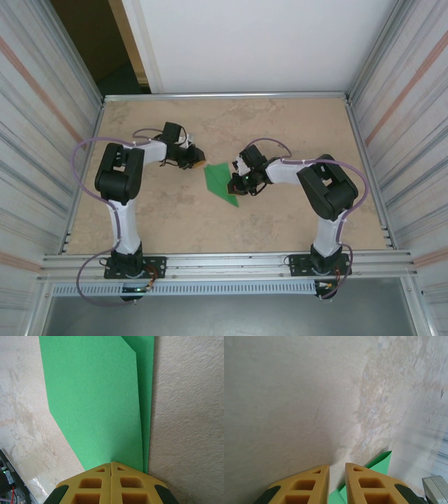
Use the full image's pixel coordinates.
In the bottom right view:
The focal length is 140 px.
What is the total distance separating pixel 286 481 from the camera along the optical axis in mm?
68

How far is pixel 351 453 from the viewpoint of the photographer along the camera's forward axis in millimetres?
110

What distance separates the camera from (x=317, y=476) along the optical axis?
0.07 metres

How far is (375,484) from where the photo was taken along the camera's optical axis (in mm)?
71

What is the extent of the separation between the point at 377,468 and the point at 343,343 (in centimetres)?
12.3

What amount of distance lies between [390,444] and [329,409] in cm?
11.4

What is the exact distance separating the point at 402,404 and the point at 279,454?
14.3 centimetres

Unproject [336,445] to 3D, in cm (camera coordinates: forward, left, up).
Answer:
(9.5, -0.2, -1.8)

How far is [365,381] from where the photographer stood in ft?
0.32

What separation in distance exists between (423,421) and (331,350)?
248 millimetres

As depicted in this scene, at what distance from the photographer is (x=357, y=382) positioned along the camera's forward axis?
92mm

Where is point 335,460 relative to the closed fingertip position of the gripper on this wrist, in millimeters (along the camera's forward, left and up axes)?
(4, 0, 5)

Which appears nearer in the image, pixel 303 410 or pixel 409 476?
pixel 303 410

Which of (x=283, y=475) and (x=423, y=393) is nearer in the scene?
(x=283, y=475)

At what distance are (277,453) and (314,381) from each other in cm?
4.0

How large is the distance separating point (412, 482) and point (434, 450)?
196 mm

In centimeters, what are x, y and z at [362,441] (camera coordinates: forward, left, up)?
(11.7, -2.4, -1.9)

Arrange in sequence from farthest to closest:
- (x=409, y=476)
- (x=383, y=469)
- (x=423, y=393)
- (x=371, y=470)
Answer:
(x=409, y=476)
(x=423, y=393)
(x=383, y=469)
(x=371, y=470)

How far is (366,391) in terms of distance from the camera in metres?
0.10

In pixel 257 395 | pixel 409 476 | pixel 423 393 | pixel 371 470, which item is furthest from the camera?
pixel 409 476

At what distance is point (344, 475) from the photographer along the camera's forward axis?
11.2 cm

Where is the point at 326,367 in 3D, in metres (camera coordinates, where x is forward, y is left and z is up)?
(0.072, 0.004, 0.027)

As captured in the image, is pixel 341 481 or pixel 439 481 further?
pixel 439 481

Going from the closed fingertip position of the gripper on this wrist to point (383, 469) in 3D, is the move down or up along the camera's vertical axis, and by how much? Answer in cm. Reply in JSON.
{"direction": "down", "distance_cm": 2.4}

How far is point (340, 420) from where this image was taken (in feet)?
0.30

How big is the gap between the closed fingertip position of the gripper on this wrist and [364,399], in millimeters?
54

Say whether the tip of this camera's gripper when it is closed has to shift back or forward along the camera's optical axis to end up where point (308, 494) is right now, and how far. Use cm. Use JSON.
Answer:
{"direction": "back", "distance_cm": 3.5}
